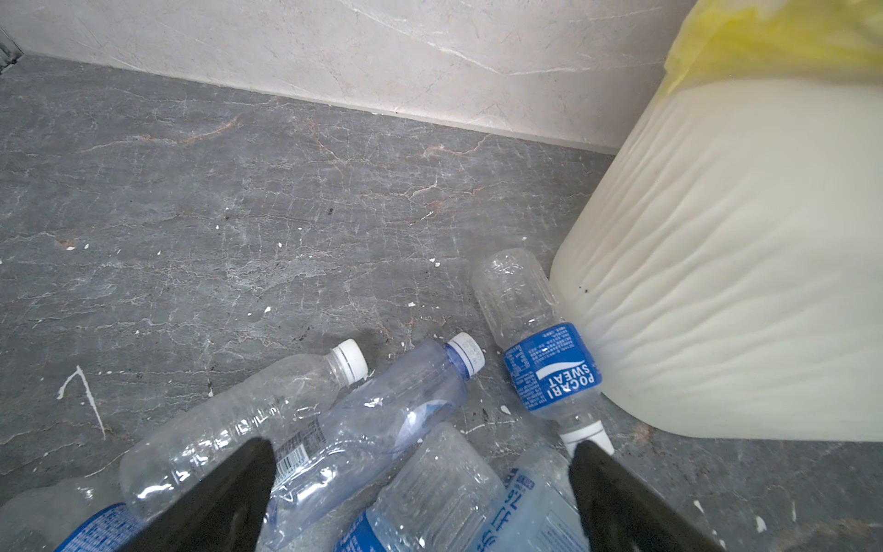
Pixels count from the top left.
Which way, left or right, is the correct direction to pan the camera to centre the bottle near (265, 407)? left
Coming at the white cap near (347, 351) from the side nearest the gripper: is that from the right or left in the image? right
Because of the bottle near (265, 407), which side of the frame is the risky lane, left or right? left
